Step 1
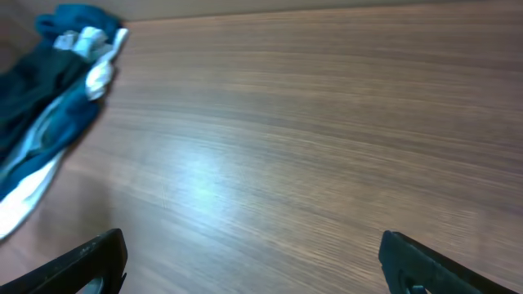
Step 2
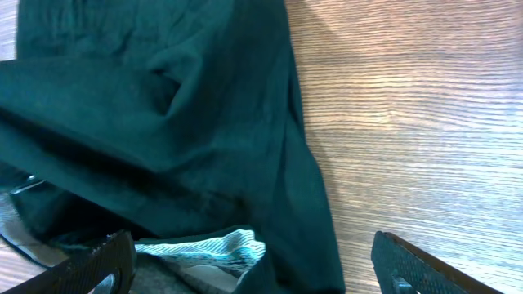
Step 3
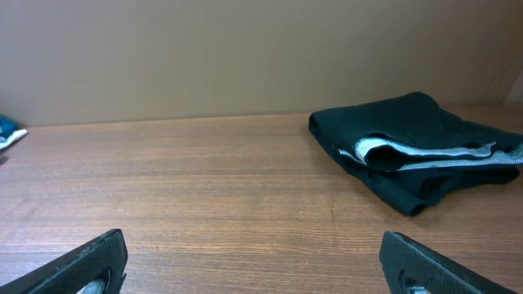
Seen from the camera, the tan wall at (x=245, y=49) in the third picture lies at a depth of 54.8 centimetres.
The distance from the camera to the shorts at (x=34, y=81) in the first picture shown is 58.3 centimetres.
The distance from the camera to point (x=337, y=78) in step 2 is 20.2 centimetres.
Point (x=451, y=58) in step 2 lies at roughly 18.1 centimetres from the camera.
